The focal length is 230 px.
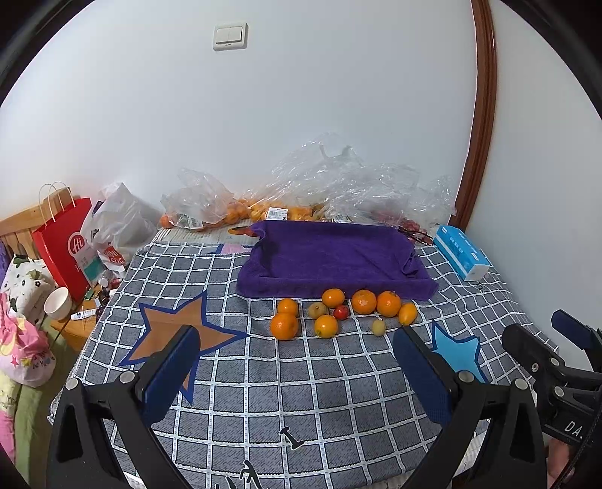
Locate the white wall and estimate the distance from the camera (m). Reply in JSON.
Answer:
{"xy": [301, 113], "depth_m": 0.519}

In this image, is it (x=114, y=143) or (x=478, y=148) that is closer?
(x=114, y=143)

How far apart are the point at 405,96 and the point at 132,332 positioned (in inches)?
32.97

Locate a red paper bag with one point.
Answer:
(63,241)

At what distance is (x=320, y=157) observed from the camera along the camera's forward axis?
517 millimetres

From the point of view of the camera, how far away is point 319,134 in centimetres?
55.6

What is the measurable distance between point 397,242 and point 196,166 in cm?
57.3

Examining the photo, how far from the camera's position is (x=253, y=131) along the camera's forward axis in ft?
1.769

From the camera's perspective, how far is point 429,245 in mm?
551

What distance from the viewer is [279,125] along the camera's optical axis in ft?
1.754

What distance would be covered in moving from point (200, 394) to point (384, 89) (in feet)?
2.535

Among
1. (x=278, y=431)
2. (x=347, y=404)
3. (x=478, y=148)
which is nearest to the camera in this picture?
(x=278, y=431)

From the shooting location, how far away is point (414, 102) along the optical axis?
0.493 meters

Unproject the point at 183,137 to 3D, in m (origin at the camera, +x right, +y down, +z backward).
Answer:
(-0.315, -0.343, -0.521)

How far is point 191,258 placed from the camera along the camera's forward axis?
450mm

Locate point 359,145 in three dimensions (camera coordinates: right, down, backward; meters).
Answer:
(0.176, -0.328, -0.577)

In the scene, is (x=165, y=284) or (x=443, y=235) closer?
(x=165, y=284)

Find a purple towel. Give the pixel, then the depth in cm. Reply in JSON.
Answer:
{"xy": [335, 260], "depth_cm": 47.8}

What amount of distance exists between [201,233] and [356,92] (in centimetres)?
55.2

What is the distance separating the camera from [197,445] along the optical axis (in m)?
0.181
